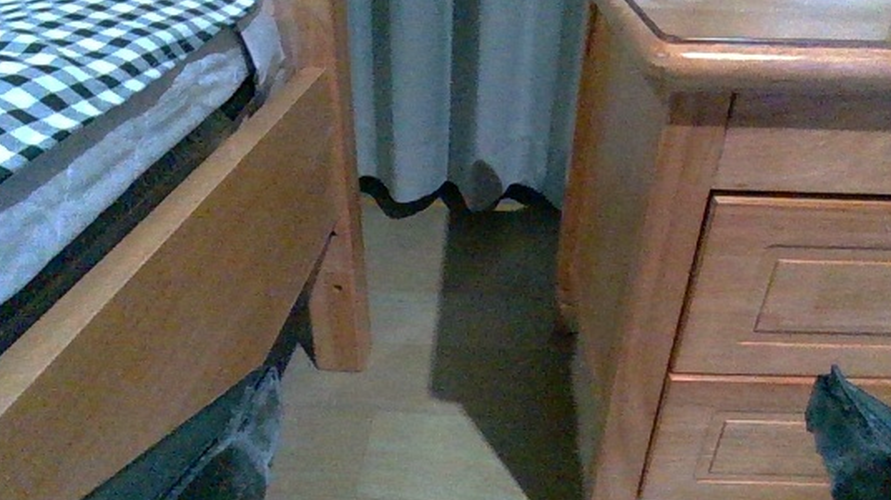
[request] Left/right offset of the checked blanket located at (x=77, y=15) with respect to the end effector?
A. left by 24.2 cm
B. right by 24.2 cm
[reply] A
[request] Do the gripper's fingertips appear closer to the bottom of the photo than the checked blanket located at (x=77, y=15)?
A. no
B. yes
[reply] B
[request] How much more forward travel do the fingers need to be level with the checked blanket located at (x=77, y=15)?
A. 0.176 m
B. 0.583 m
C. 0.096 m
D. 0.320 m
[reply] D
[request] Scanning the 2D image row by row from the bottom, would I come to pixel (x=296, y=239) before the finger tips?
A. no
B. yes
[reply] A
